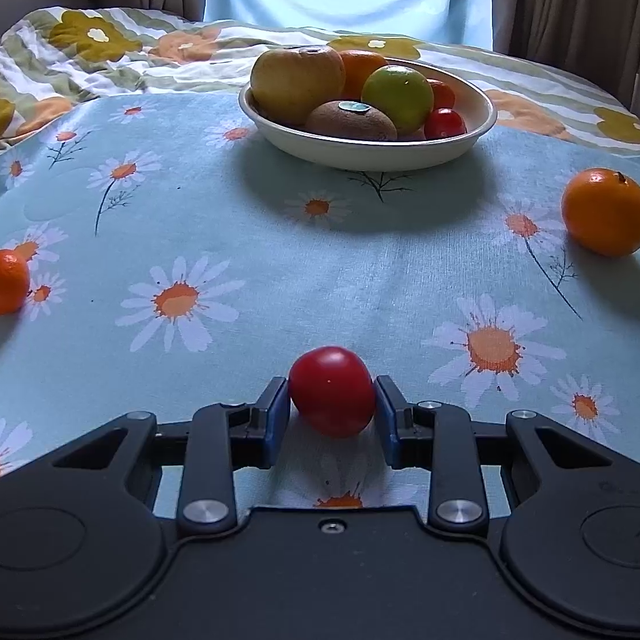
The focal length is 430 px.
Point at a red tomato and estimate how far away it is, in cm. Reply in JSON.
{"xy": [333, 392], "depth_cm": 13.8}
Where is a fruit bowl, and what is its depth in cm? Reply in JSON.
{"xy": [368, 147], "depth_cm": 24.5}
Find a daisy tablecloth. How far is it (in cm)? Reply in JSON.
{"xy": [281, 265], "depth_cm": 22.3}
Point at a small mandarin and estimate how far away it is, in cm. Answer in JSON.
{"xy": [2, 281], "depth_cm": 18.2}
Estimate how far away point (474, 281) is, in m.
0.22
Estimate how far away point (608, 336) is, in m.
0.19
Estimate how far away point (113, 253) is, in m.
0.23
